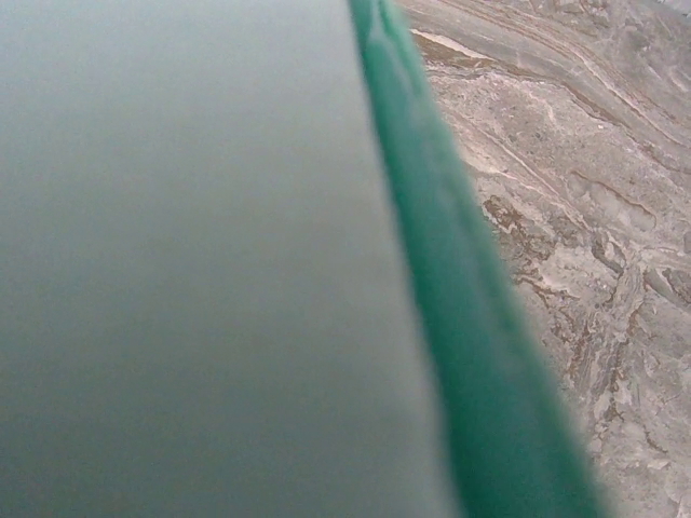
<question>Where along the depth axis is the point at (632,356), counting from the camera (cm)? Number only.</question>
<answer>24.0</answer>
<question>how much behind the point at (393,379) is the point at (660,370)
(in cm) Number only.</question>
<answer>5.4</answer>
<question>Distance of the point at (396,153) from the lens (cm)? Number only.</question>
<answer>22.0</answer>
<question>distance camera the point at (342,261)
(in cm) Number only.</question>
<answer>19.8</answer>
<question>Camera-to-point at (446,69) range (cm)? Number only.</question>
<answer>25.1</answer>
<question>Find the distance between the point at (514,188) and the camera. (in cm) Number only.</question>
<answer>24.4</answer>
